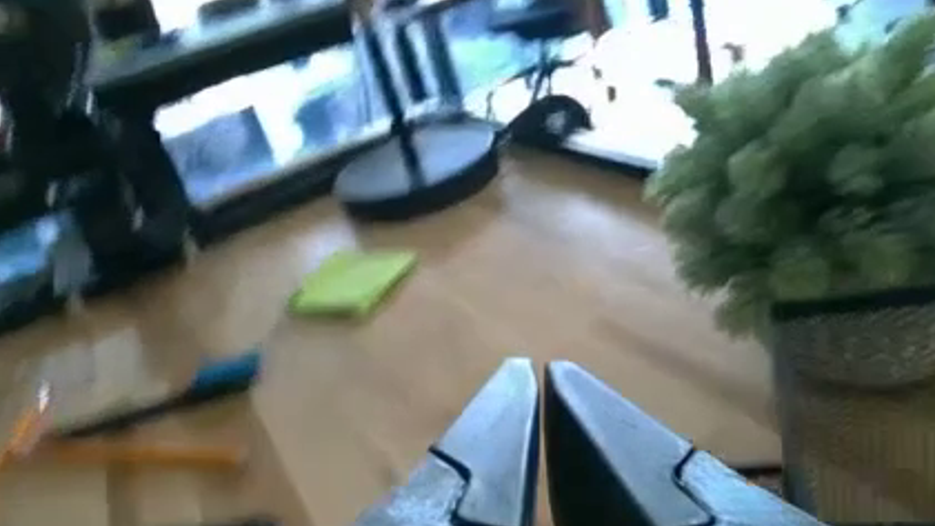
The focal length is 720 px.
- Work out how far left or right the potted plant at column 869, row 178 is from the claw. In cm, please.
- right by 12.4 cm
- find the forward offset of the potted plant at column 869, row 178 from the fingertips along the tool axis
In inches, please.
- 5.7 in
